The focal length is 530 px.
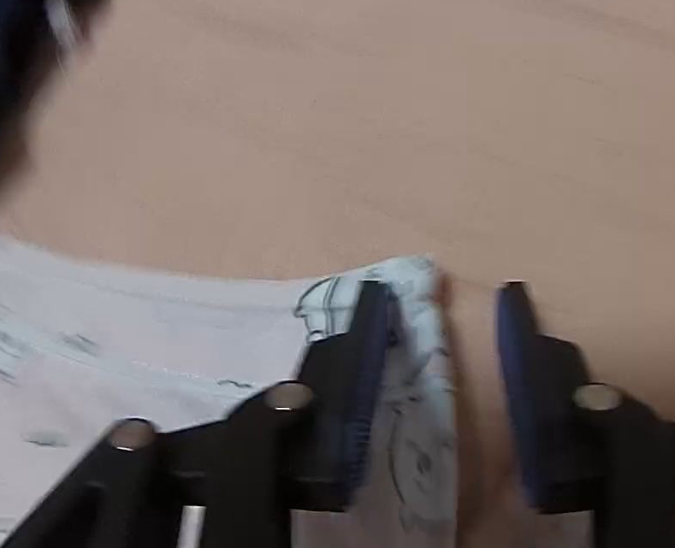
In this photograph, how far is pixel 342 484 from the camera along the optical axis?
74mm

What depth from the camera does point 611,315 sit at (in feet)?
0.516

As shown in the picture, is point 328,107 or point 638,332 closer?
point 638,332

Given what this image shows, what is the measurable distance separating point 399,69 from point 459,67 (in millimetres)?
26

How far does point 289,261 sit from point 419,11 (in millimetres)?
128

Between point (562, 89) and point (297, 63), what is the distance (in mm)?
116

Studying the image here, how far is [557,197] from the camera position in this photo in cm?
17.4

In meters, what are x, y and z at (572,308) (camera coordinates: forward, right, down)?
(0.162, 0.076, 0.013)

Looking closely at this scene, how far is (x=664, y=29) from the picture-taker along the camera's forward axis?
0.182m

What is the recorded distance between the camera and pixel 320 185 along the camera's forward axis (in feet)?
0.652

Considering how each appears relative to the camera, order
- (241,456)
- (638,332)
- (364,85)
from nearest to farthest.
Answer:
1. (241,456)
2. (638,332)
3. (364,85)

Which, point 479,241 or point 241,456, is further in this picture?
point 479,241

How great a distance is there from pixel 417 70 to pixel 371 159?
0.150 feet

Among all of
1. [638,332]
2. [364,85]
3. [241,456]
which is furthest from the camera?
[364,85]

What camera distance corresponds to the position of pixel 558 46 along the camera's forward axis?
0.633 feet

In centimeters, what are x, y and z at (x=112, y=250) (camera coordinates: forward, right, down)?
(20.6, -9.4, -0.6)

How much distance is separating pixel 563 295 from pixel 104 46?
256mm

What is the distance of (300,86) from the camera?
0.711 ft

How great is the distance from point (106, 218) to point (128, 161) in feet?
0.094

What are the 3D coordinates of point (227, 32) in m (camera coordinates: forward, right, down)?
(0.239, -0.058, -0.116)

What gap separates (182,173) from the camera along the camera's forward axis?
0.709 ft

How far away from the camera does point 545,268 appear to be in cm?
16.8

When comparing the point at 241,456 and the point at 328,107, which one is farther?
the point at 328,107
